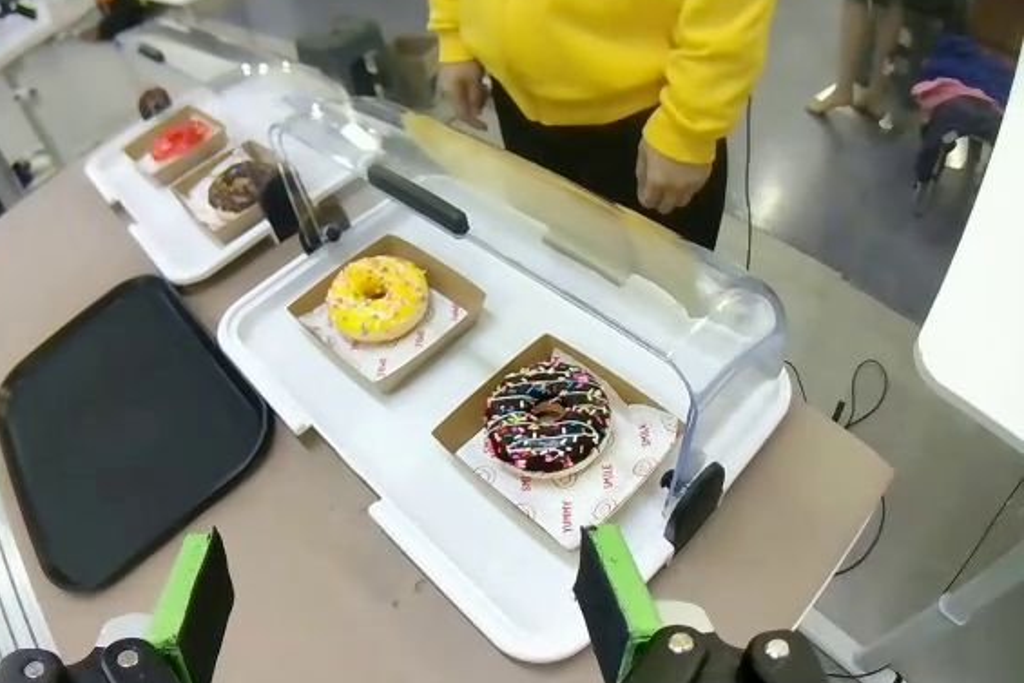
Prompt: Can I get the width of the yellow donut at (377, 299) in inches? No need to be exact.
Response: That'd be about 4 in.

